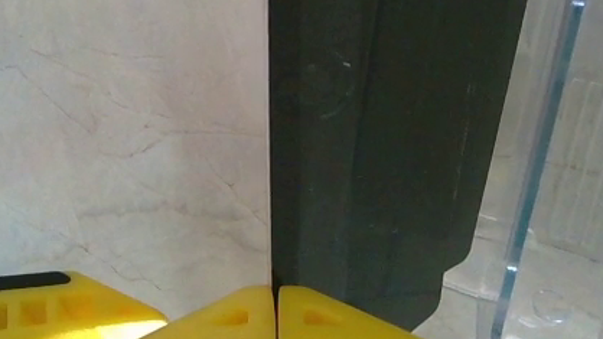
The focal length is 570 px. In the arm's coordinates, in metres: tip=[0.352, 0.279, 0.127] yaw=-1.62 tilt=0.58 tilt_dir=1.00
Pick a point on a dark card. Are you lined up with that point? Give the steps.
Dark card: at (390, 133)
Spot straight below the gripper: (442, 155)
Gap right in the image ≈ 0.010 m (measured in the arm's xy plane; from this camera angle, the point appears left of the landing spot)
Gap up in the image ≈ 0.027 m
Image right, in the arm's axes = (cos(yaw), sin(yaw)) = (cos(-1.62), sin(-1.62)) = (-0.049, -0.999)
Image up, in the arm's axes = (-sin(yaw), cos(yaw)) = (0.999, -0.049)
Move = gap right * image right + gap up * image up = 0.010 * (-0.049, -0.999) + 0.027 * (0.999, -0.049) = (0.026, -0.011) m
Goal = tip + move = (0.352, 0.279) + (0.026, -0.011) = (0.378, 0.268) m
Distance to move = sqrt(0.026^2 + (-0.011)^2) = 0.028 m
Lined up (within 0.02 m)? 0.028 >= 0.02, so no
